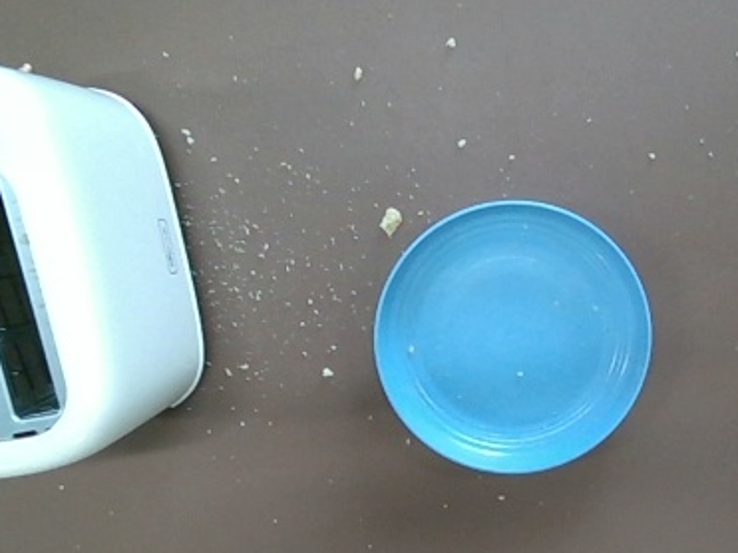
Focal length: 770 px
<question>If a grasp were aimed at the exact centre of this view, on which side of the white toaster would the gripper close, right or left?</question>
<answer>right</answer>
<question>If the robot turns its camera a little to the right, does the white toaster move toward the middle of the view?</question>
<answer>no</answer>
